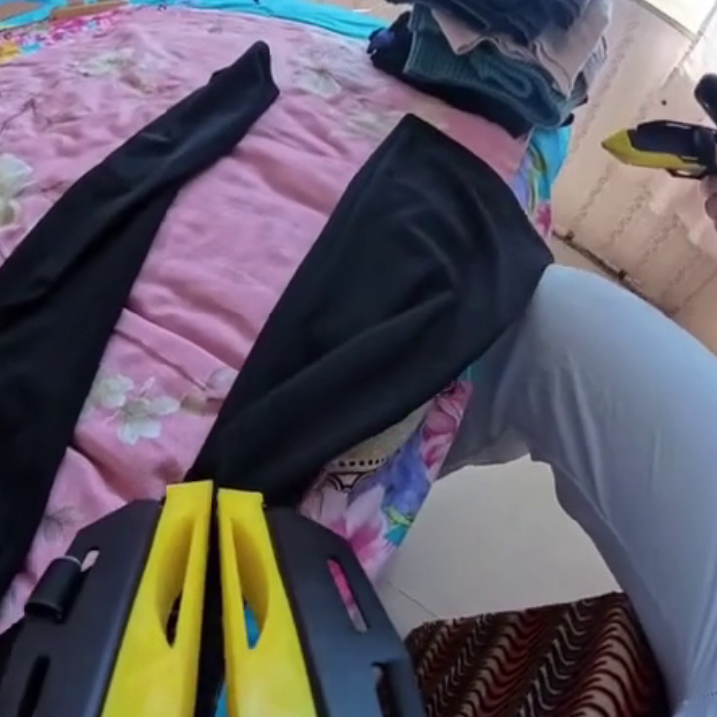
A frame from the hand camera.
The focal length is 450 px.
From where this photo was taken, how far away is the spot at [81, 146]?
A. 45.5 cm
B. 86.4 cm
A
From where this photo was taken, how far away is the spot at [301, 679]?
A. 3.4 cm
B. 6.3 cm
B
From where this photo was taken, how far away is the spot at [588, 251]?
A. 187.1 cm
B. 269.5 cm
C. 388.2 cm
A
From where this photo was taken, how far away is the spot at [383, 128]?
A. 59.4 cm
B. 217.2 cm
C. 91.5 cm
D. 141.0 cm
A
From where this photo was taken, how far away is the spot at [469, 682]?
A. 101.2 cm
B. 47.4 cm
B
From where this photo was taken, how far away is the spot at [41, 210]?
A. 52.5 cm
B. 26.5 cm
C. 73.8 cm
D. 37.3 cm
D
